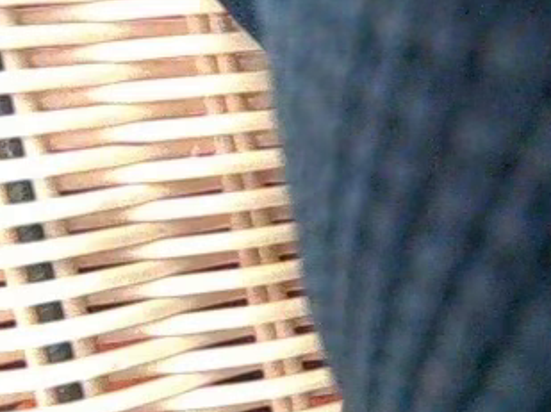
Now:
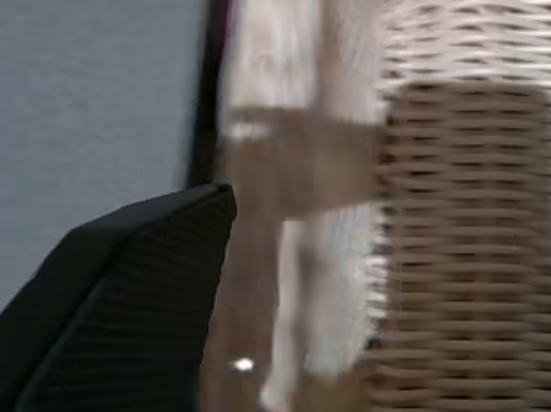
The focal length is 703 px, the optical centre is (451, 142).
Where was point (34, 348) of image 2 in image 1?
on the gripper
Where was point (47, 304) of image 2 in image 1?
on the gripper
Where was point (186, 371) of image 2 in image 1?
on the gripper
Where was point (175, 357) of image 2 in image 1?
on the gripper
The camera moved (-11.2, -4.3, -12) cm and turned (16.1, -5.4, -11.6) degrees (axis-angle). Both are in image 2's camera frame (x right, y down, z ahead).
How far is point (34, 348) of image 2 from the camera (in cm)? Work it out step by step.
In image 1: it moves with the camera, so can't triangulate
Depth by eye ~ 6.6 cm
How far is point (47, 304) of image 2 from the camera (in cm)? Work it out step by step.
In image 1: it moves with the camera, so can't triangulate
Depth by eye ~ 7.2 cm
